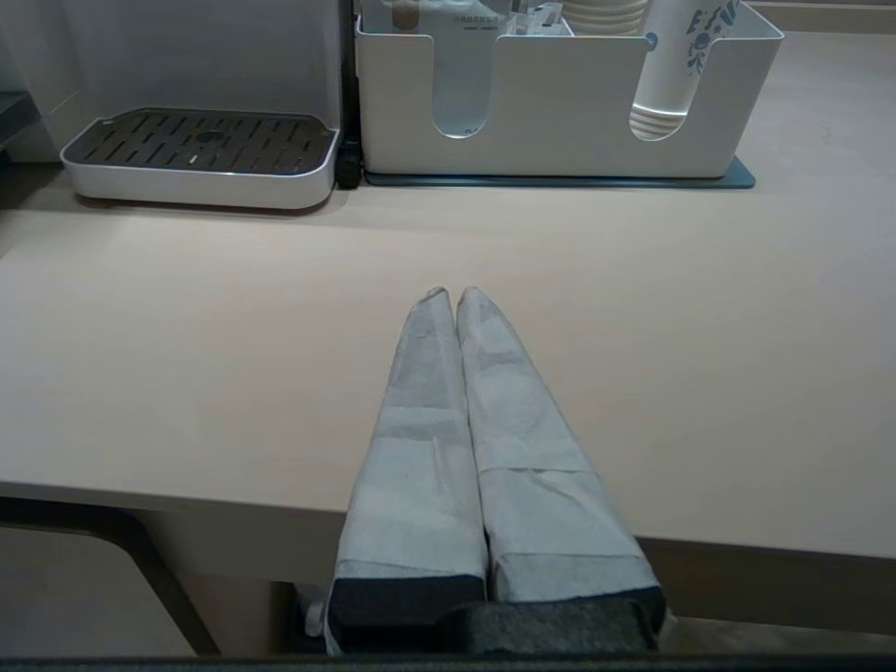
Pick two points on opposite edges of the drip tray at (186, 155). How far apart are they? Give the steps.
True span: about 19.3 cm
Opposite edges: (64, 150), (333, 163)
Span in pixels = sqrt((333 - 64)^2 + (163 - 150)^2) = 269 px
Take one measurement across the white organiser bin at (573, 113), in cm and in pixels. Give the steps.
True span: about 10.0 cm
Opposite edges: (569, 37), (577, 176)
Span in pixels = sqrt((577 - 569)^2 + (176 - 37)^2) = 139 px
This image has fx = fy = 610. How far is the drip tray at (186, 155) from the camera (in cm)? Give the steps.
Distance = focal length * true span / span in pixels = 610 * 19.3 / 269 = 43.8 cm
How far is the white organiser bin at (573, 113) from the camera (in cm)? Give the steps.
Distance = focal length * true span / span in pixels = 610 * 10.0 / 139 = 43.9 cm
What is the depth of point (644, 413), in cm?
30.2
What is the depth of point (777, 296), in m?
0.370
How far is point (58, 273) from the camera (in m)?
0.376
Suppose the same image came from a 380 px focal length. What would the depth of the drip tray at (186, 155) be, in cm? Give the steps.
Distance = focal length * true span / span in pixels = 380 * 19.3 / 269 = 27.3 cm
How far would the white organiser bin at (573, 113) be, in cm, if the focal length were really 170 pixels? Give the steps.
Distance = focal length * true span / span in pixels = 170 * 10.0 / 139 = 12.2 cm
